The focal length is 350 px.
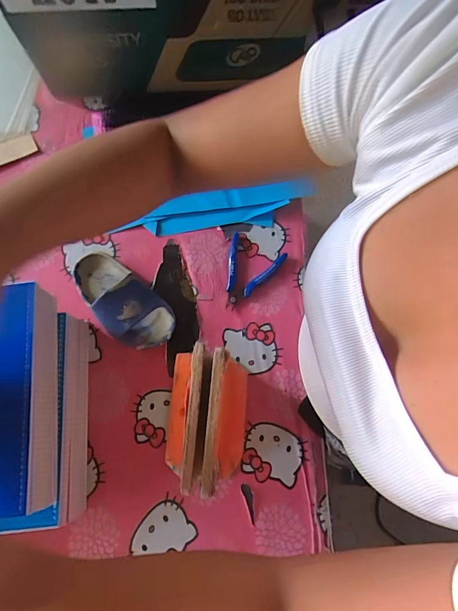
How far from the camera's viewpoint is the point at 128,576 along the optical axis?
0.865 ft

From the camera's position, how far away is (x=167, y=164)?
0.292m

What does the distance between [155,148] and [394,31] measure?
0.177m

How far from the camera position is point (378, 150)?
0.212 metres

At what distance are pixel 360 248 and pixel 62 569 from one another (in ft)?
1.018

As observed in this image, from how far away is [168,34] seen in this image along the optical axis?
56.1cm

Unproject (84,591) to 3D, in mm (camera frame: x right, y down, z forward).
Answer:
(-101, 199, 247)

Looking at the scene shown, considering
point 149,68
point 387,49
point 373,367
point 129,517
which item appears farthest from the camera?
point 149,68

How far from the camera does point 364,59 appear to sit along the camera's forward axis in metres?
0.200

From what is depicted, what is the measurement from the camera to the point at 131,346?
1.645ft

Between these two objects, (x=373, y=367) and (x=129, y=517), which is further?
(x=129, y=517)

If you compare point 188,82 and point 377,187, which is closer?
point 377,187

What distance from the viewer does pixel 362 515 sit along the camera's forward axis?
1.653 ft

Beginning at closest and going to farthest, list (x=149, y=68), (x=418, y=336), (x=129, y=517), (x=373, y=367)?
1. (x=418, y=336)
2. (x=373, y=367)
3. (x=129, y=517)
4. (x=149, y=68)

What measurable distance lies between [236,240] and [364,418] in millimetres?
373

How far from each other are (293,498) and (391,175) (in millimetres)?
410

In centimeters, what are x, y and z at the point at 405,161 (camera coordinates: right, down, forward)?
(10.0, -8.2, 20.1)

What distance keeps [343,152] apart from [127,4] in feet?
1.555

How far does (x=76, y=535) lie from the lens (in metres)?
0.448

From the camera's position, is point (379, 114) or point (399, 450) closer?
point (379, 114)

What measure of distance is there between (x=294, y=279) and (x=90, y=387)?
336mm

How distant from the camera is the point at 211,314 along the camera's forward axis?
52.7 cm

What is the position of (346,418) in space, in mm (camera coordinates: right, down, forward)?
(89, 86, 270)
